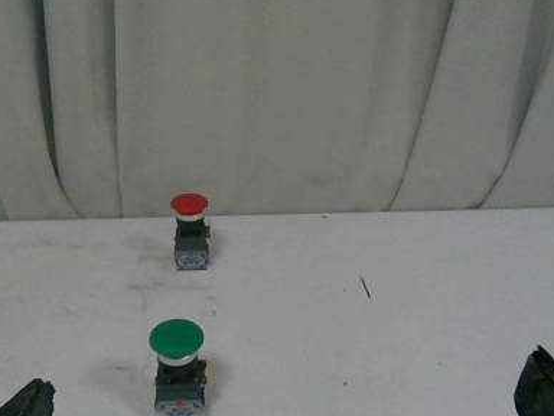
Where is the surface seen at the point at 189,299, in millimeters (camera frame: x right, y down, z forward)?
(-86, 90, 555)

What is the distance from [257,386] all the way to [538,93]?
0.451m

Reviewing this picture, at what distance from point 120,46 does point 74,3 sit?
2.27 inches

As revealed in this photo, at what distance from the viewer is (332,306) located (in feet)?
1.832

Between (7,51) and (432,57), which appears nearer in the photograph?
(7,51)

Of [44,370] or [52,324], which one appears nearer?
[44,370]

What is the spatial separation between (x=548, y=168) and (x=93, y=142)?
1.758 feet

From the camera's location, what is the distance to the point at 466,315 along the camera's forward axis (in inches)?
22.02

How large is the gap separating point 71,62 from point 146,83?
0.255 ft

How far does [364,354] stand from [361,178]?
0.261 meters

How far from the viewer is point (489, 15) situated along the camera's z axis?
24.13 inches

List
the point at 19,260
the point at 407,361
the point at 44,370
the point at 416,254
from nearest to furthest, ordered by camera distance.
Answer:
1. the point at 44,370
2. the point at 407,361
3. the point at 19,260
4. the point at 416,254

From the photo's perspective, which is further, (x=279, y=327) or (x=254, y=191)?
(x=254, y=191)

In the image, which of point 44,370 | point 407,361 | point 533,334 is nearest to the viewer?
point 44,370

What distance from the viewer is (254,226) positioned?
0.691 metres

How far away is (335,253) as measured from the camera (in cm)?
64.6

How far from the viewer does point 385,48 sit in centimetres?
62.2

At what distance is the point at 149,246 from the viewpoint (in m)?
0.639

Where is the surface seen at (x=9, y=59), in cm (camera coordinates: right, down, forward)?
(-26.8, -14.9, 56.2)

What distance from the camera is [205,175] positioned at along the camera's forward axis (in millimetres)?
672

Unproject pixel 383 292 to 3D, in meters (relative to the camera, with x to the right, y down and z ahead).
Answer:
(0.105, 0.085, 0.585)

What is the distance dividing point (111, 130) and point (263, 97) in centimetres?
16.9

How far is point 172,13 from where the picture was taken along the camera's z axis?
0.567 m
